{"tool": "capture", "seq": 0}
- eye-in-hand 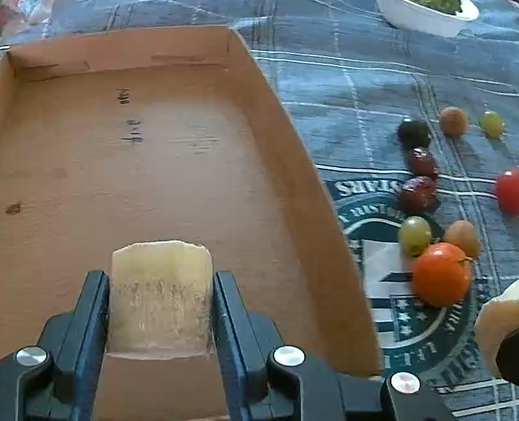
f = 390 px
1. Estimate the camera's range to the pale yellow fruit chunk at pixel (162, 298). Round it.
10 centimetres
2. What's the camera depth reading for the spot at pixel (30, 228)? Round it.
20 centimetres
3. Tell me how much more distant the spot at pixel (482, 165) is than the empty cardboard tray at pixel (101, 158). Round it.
5 centimetres
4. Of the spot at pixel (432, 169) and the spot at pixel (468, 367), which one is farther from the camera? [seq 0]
The spot at pixel (432, 169)
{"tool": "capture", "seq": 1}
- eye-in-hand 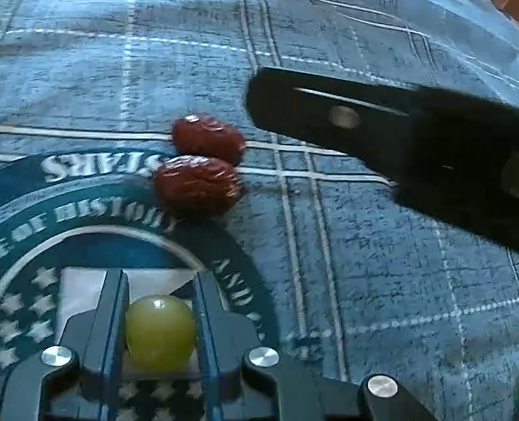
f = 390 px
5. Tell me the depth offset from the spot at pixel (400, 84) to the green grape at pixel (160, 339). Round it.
-14 centimetres
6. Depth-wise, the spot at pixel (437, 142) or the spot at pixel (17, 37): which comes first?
The spot at pixel (437, 142)
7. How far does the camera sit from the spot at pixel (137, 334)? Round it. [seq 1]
10 centimetres
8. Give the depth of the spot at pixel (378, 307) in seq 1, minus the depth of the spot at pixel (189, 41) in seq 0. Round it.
-16 centimetres
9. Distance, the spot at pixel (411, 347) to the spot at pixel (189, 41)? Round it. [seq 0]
28 centimetres
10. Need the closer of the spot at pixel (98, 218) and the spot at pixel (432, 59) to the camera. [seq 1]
The spot at pixel (98, 218)
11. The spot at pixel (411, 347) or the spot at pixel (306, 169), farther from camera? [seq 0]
The spot at pixel (306, 169)
